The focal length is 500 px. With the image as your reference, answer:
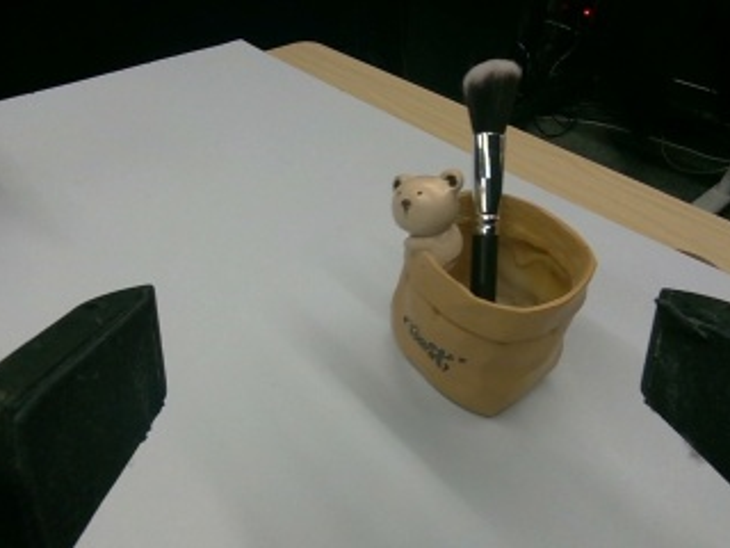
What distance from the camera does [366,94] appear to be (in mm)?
542

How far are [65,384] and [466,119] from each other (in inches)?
19.39

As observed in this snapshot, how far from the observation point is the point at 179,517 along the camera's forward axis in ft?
0.663

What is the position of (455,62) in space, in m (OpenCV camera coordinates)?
(0.291, -0.681, 1.596)

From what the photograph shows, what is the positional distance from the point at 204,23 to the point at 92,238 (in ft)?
3.080

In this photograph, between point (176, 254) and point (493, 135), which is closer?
point (493, 135)

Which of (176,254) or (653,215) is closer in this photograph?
(176,254)

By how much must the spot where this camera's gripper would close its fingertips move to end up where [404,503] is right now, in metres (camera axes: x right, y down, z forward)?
(0.009, 0.089, 0.093)

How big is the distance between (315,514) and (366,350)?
0.285ft

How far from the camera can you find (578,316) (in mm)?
280

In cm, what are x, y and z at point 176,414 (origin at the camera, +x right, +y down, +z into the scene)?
(-9.0, 6.7, 23.6)

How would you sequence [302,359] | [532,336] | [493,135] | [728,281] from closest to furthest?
[532,336], [493,135], [302,359], [728,281]

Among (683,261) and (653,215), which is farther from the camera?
(653,215)

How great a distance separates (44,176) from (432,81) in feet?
4.875

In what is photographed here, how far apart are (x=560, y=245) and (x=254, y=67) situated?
44.6cm

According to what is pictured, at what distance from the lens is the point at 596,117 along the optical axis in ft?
6.213

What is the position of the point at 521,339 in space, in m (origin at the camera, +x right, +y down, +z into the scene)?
(0.061, 0.025, 0.193)

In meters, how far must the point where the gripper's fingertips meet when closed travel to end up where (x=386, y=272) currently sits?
0.196

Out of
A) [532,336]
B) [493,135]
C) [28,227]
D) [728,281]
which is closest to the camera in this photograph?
[532,336]

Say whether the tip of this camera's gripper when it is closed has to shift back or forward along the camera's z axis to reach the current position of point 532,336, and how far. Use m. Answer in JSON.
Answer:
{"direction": "forward", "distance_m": 0.081}

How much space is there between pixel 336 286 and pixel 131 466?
0.142 m

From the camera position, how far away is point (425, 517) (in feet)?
0.662

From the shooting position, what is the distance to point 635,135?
1787 millimetres

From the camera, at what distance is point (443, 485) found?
211 millimetres

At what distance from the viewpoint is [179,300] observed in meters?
0.292

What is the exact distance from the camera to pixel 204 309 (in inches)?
11.28

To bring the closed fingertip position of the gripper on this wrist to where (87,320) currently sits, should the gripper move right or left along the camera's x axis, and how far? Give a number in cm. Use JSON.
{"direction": "left", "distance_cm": 4.9}
